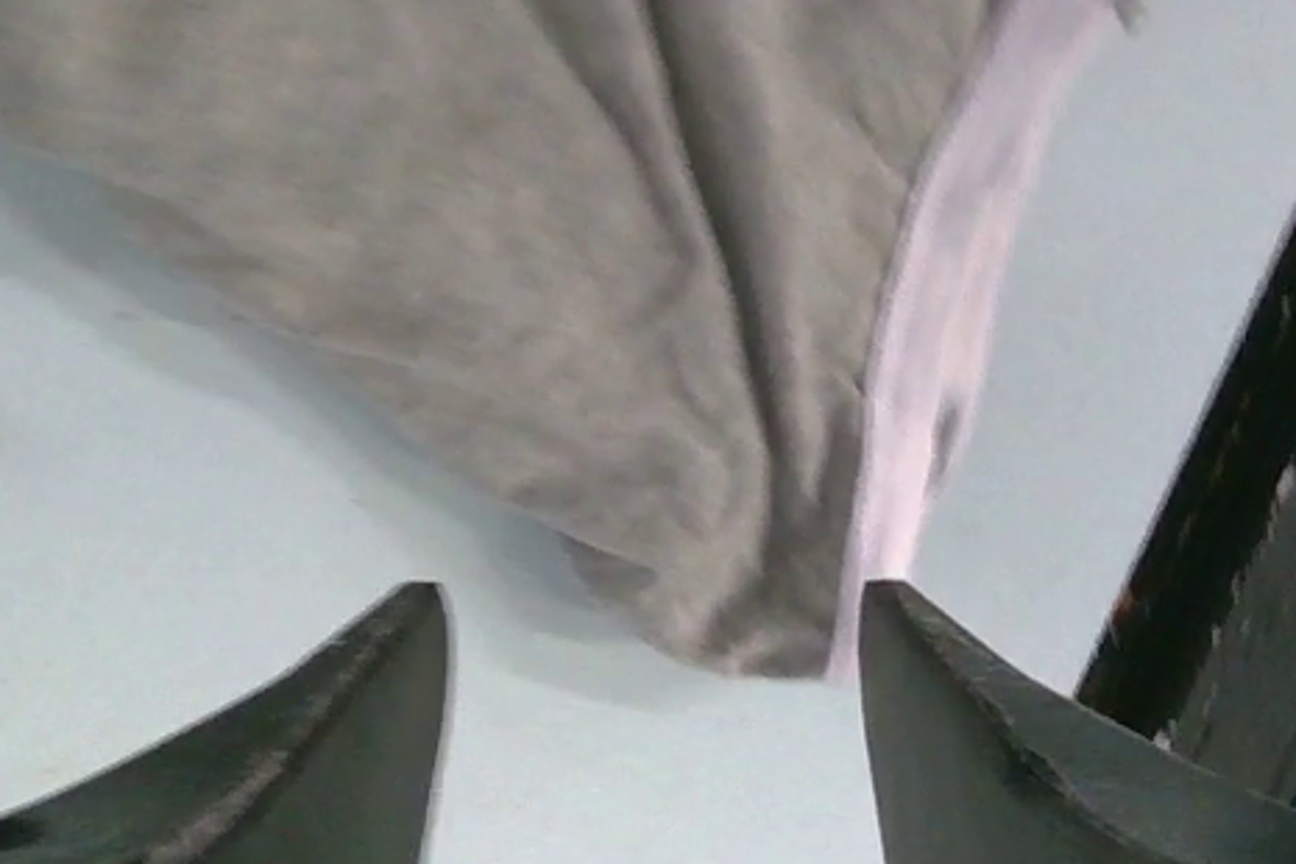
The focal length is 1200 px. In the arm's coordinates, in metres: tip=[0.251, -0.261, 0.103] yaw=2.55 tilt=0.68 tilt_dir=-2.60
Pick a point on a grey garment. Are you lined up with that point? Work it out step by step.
Grey garment: at (503, 51)
Where the gripper would land if lowered vertically: (513, 448)
Offset right in the picture ≈ 0.002 m
Offset up in the picture ≈ 0.071 m
Picture right, in the arm's axes = (cos(yaw), sin(yaw)) = (cos(2.55), sin(2.55)) = (-0.830, 0.558)
Picture up, in the arm's axes = (-sin(yaw), cos(yaw)) = (-0.558, -0.830)
Move = offset right * picture right + offset up * picture up = 0.002 * (-0.830, 0.558) + 0.071 * (-0.558, -0.830) = (-0.041, -0.058) m
New position = tip + move = (0.251, -0.261) + (-0.041, -0.058) = (0.210, -0.319) m
Length of the move = sqrt((-0.041)^2 + (-0.058)^2) = 0.071 m
Lined up (within 0.02 m)? 0.071 >= 0.02, so no
